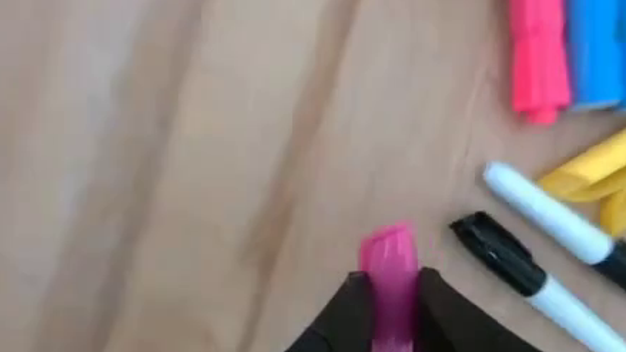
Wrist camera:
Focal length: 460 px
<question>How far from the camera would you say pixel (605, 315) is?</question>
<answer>6.5 inches.</answer>
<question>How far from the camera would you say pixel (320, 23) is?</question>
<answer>6.5 inches.</answer>
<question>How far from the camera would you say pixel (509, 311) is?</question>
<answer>6.5 inches.</answer>
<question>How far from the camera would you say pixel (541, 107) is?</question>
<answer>6.1 inches.</answer>
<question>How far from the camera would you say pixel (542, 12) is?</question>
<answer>6.0 inches.</answer>
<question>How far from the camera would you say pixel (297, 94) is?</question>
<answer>6.5 inches.</answer>
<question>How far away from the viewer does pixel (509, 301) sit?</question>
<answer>6.5 inches.</answer>
